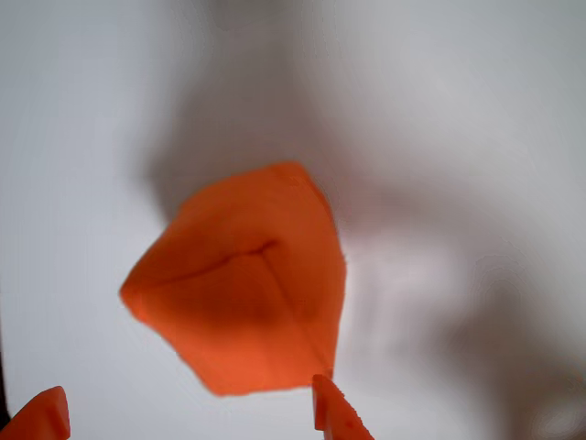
Quick one: the point at (268, 28) nearer the lens than the point at (267, 409)? (Y/N)
Y
i need the depth for the point at (403, 295)
I need it in centimeters. Number only.
18.7
Give the depth of the point at (276, 92) relative to the camera. I need it in centimeters. Number only.
15.0
Find the distance between the point at (519, 166) and the camera. I need it in centimeters. Number only.
15.8
camera to the point at (381, 277) distance pls
I need it in centimeters. Number only.
18.4
